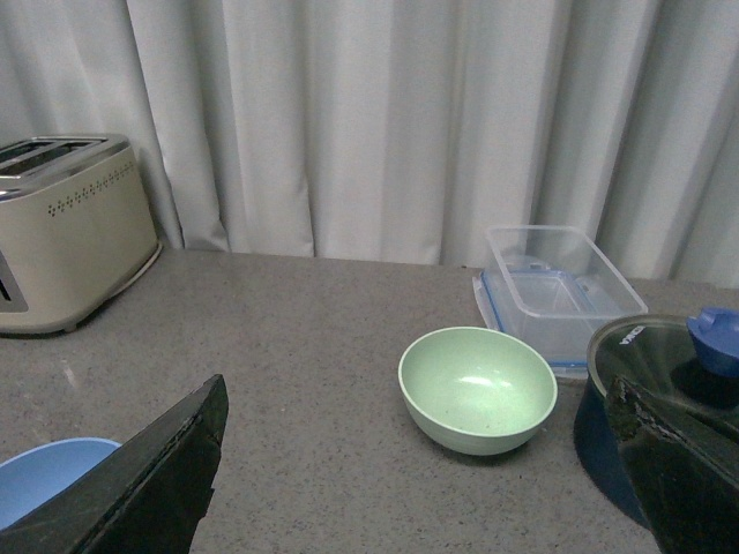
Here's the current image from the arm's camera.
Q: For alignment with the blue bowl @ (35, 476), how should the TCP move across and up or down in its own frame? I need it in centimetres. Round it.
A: 25 centimetres left and 21 centimetres down
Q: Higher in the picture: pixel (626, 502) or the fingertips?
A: the fingertips
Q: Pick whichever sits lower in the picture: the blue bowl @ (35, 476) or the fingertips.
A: the blue bowl @ (35, 476)
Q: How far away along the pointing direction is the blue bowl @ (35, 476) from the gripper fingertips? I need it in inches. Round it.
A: ~5 inches
